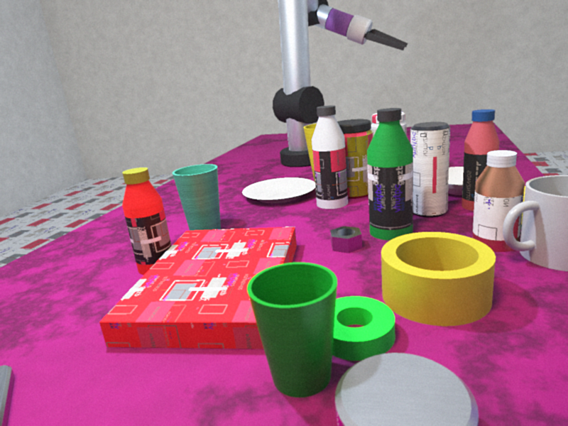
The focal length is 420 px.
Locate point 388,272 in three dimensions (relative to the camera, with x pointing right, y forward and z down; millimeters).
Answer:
(99, 397, 57)

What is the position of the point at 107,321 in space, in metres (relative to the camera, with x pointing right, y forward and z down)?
(-0.162, 0.383, 0.100)

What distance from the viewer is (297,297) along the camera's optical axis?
338 mm

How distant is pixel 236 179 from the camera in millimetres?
955

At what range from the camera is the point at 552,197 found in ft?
1.398

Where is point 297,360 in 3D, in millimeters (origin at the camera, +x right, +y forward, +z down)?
(10, 293, 104)

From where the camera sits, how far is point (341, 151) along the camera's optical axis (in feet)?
2.209

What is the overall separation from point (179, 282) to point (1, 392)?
0.173 metres

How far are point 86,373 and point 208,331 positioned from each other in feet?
0.359

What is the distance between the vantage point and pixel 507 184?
469mm

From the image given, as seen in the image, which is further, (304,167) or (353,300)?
(304,167)

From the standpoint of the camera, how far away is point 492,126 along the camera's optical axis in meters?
0.590

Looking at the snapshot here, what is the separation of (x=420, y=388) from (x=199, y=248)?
1.079ft

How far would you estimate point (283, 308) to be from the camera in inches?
10.78

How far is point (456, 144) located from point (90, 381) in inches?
39.01

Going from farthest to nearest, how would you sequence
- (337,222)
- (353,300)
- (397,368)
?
(337,222)
(353,300)
(397,368)

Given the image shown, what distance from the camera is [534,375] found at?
30.8cm

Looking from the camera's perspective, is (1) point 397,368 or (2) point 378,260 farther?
(2) point 378,260

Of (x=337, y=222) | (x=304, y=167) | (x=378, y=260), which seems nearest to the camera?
(x=378, y=260)

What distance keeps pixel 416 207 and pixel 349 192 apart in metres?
0.138

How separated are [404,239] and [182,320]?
0.238m

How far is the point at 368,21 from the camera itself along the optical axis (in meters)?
1.241

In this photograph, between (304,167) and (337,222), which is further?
(304,167)
